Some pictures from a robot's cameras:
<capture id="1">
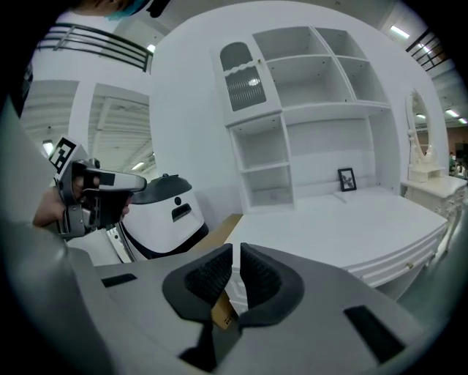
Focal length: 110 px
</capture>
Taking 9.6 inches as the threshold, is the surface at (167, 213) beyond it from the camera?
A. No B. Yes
B
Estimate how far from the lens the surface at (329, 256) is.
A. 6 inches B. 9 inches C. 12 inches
B
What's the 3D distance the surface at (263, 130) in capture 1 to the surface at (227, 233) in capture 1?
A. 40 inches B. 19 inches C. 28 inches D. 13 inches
C
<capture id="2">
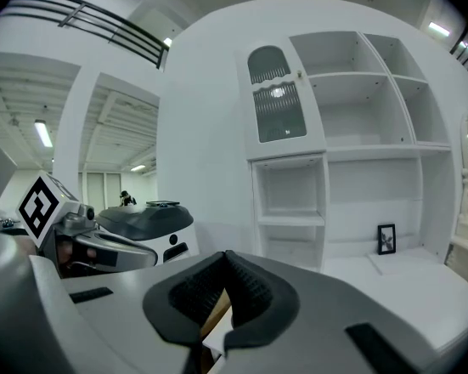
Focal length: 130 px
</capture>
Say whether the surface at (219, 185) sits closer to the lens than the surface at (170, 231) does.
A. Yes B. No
B
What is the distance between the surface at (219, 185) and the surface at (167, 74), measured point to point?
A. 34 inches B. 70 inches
B
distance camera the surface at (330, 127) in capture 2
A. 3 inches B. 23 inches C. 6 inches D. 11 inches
B
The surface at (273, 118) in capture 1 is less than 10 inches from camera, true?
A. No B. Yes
A
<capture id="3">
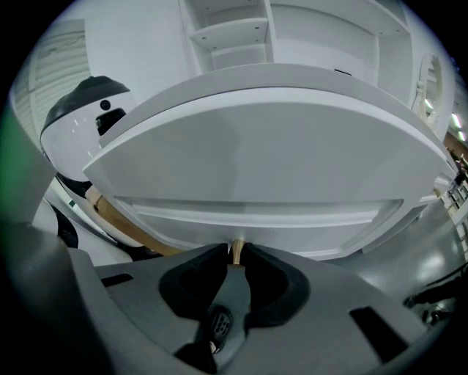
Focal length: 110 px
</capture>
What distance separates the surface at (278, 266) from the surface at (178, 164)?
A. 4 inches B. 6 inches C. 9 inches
A
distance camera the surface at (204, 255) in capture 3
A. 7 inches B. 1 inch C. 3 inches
C
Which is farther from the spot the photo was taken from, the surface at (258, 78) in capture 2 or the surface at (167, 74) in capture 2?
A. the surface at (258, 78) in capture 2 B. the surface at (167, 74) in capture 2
B
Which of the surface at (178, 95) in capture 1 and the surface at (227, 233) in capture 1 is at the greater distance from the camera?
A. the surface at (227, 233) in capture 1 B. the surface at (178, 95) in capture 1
B
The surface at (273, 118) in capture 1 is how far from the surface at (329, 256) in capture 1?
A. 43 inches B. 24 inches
B
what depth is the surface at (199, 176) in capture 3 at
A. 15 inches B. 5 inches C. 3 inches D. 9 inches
C
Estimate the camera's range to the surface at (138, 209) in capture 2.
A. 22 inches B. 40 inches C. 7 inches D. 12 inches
A
